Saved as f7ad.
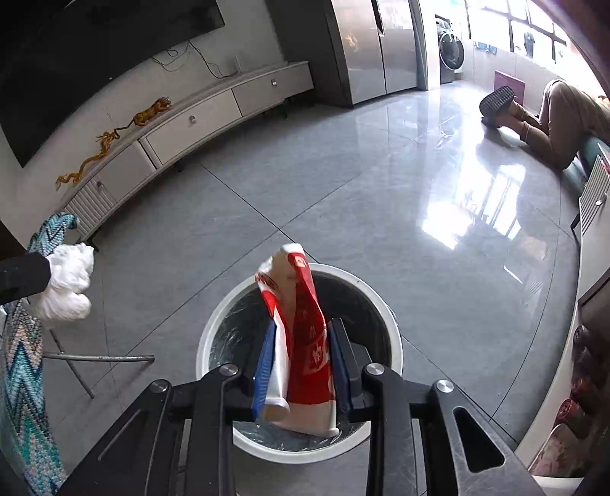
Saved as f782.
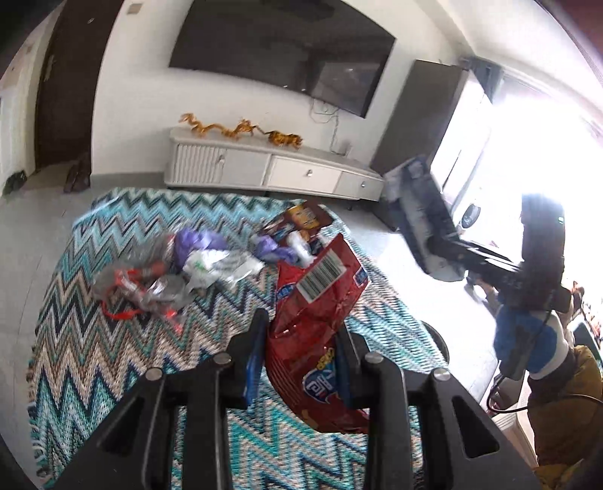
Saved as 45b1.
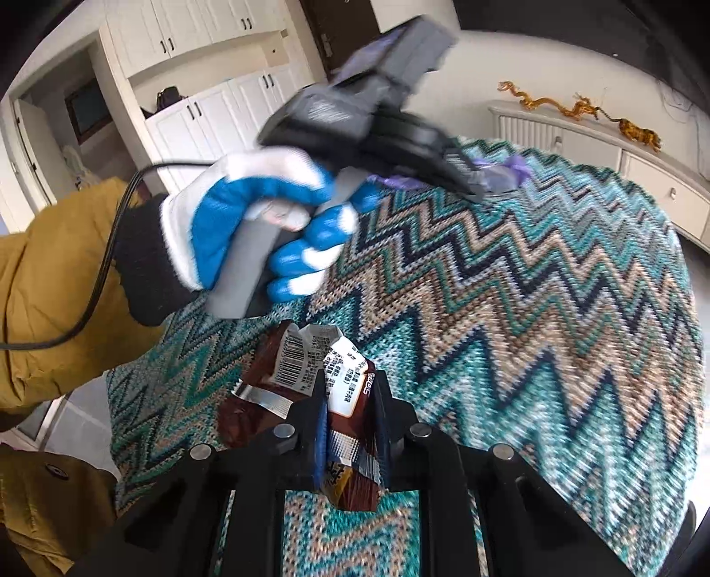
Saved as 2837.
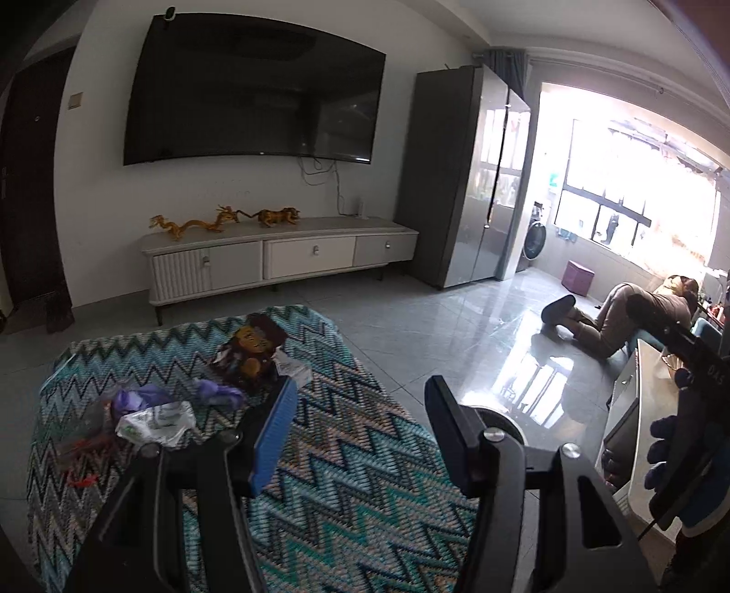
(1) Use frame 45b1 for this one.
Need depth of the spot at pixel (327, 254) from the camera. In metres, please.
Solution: 0.144 m
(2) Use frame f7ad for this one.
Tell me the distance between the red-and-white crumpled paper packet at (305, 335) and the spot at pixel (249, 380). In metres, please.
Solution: 0.045 m
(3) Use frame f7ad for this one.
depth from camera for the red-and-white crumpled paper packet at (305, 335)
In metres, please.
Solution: 0.114 m
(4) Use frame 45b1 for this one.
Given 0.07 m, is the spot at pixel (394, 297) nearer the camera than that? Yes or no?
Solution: no
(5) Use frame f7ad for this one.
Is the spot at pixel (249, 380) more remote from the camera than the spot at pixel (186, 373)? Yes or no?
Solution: no
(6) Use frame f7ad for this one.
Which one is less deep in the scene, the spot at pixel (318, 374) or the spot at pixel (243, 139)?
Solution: the spot at pixel (318, 374)
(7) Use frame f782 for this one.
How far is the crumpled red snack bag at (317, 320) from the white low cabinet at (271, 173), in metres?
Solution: 1.474 m
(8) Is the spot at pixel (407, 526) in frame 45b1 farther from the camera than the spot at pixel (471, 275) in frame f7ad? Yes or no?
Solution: no
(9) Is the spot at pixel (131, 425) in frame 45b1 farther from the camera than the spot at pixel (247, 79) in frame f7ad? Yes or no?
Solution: no
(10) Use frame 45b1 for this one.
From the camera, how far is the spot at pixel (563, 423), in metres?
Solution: 0.094 m
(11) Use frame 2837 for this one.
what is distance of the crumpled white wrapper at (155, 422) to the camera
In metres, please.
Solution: 0.264 m
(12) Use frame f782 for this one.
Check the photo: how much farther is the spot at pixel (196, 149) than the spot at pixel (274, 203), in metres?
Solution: 0.553 m
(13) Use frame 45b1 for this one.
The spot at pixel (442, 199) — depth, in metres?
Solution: 0.241 m
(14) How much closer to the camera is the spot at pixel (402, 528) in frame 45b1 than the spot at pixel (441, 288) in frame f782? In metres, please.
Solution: 1.446 m
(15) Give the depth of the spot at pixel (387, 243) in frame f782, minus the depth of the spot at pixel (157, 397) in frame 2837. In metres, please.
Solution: 1.475 m
